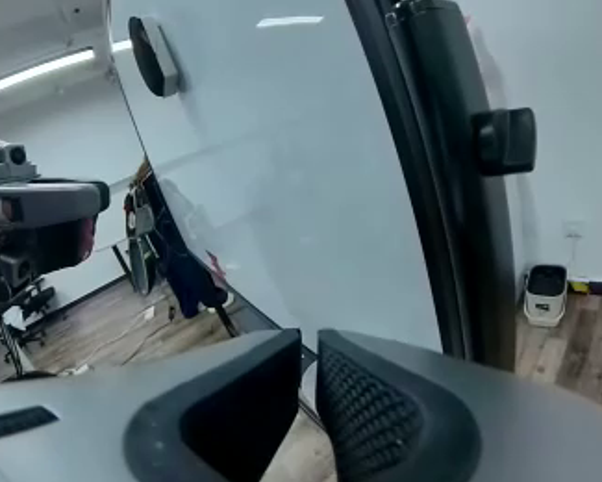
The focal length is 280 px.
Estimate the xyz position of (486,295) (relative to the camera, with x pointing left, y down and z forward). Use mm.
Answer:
(-84, 27, 114)

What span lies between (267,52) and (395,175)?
0.120 metres

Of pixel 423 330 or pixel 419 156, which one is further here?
pixel 423 330

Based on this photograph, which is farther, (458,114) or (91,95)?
(91,95)

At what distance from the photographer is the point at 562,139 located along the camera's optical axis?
31.71 inches

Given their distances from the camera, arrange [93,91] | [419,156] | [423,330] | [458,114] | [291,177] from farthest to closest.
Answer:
[93,91], [291,177], [423,330], [419,156], [458,114]

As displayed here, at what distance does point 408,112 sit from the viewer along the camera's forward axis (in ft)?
0.349

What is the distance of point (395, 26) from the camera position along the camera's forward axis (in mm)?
79

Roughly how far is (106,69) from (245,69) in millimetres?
4444

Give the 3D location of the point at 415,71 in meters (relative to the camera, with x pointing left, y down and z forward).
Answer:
(-0.041, -0.060, 0.084)

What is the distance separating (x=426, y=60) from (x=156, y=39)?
14.33 inches

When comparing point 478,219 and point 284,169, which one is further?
point 284,169

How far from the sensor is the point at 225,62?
0.680ft

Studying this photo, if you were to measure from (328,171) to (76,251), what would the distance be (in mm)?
233

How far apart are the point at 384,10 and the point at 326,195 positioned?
12.1cm

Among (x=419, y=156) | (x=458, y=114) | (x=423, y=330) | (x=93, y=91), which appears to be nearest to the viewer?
(x=458, y=114)

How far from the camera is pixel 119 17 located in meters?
0.498

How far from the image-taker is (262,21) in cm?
14.8

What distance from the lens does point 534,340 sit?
1.043 m

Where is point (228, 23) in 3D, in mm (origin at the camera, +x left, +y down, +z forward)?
(59, -169, 176)

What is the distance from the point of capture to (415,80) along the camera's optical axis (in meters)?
0.085

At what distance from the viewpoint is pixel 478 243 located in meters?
0.104

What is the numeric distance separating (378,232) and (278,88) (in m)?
0.118
